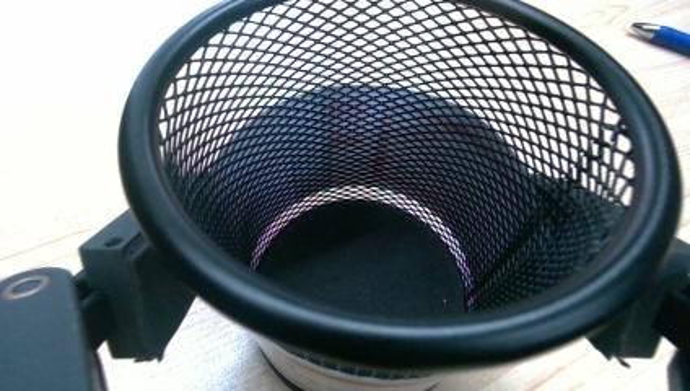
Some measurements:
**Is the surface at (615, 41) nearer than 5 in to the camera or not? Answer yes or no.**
No.

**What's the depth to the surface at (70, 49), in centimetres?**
23.9 cm, roughly.

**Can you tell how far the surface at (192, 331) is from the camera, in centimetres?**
13.2 cm from the camera.

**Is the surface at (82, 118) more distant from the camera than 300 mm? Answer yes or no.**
No.

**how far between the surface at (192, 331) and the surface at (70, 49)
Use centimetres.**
About 22.6 cm apart.

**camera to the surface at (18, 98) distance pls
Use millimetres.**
It's 209 mm away.

